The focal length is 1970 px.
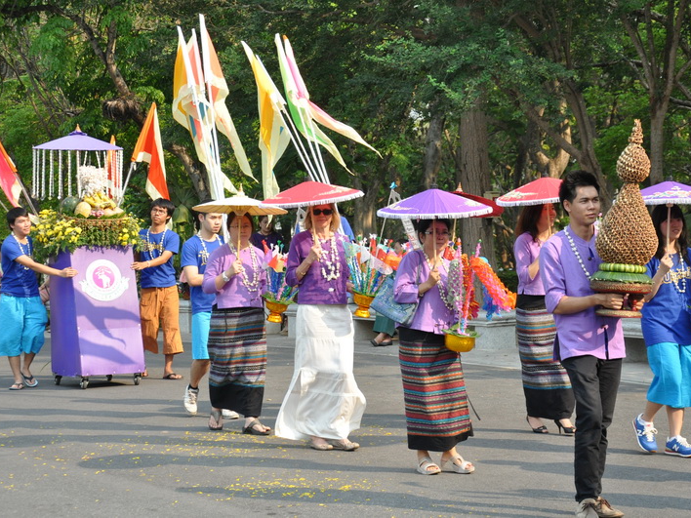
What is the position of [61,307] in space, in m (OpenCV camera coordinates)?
(-3.04, 0.52, 21.13)

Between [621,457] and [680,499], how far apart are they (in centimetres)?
237

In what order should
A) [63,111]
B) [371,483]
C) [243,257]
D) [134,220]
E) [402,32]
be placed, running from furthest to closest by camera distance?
[63,111], [402,32], [134,220], [243,257], [371,483]

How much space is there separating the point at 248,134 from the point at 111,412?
1836 centimetres

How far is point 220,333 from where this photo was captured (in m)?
15.6

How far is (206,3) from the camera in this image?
36294 mm

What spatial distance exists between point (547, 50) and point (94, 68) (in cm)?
1686

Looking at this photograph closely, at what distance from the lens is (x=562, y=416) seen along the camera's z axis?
15110 millimetres

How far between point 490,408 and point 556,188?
10.9 ft

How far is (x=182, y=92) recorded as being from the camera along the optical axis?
18.9 metres

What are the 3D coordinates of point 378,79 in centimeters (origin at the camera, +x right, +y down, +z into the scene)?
(53, -289, 3170)

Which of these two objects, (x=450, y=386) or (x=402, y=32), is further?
(x=402, y=32)

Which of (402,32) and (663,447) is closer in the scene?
(663,447)

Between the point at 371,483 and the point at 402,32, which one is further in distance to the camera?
the point at 402,32

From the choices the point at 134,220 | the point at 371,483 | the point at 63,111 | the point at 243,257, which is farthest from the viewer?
the point at 63,111

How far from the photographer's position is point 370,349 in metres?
28.5

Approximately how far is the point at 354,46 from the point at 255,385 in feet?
65.6

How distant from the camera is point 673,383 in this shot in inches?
527

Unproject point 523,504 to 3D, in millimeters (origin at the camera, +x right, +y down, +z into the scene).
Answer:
(987, 1362, 10900)

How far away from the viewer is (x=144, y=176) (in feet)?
152

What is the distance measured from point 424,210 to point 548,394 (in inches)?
126

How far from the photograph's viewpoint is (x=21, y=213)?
2122cm

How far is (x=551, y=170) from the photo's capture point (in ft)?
133
